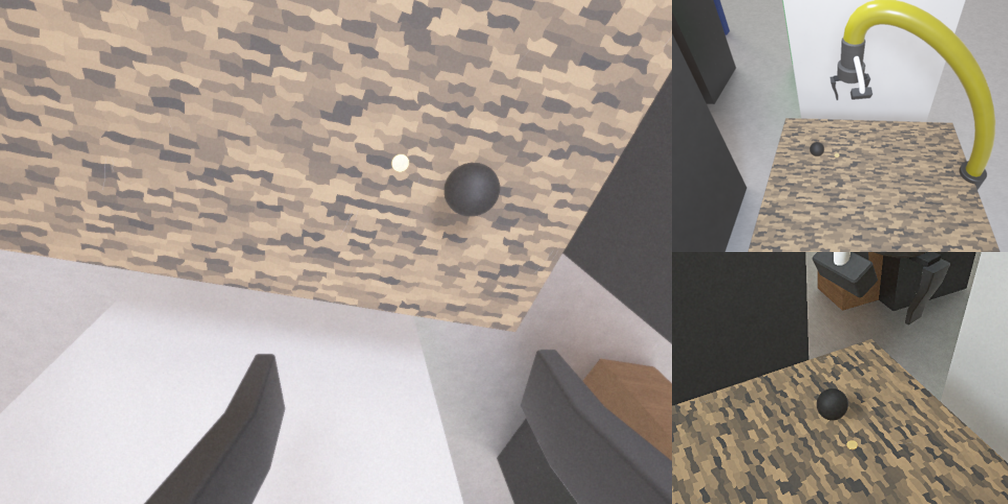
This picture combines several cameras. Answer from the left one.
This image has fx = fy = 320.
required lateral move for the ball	right
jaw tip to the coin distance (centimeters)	29.2
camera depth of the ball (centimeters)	31.6
